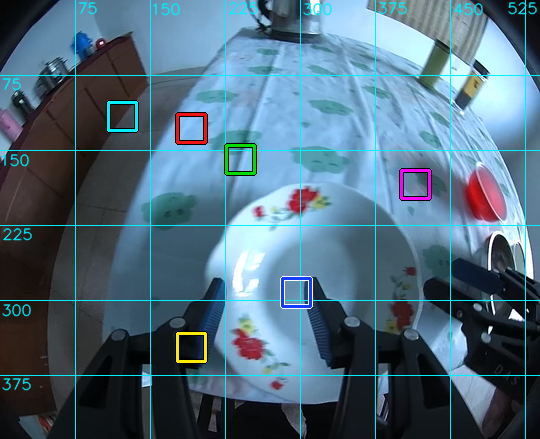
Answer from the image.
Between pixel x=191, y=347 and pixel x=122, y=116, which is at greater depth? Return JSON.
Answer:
{"value": "pixel x=122, y=116"}
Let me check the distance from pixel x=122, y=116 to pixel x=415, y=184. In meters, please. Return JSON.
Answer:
{"value_m": 2.297}
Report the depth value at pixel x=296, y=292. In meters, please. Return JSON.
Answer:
{"value_m": 0.171}
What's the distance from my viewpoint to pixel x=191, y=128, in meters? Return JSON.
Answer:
{"value_m": 0.252}
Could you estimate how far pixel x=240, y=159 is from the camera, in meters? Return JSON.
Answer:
{"value_m": 0.231}
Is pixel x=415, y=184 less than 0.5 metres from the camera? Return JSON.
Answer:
{"value": true}
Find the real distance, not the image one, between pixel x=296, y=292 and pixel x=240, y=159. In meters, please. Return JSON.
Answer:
{"value_m": 0.160}
